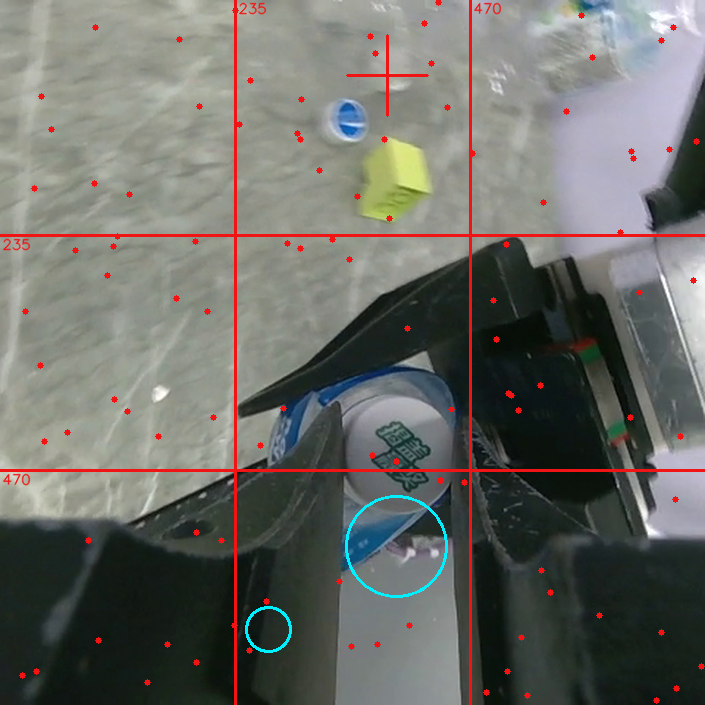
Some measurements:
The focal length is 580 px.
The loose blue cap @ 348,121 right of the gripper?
no
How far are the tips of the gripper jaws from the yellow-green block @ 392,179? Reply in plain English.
Around 11.8 in to the yellow-green block @ 392,179.
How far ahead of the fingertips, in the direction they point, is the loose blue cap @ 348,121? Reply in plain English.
12.0 in ahead.
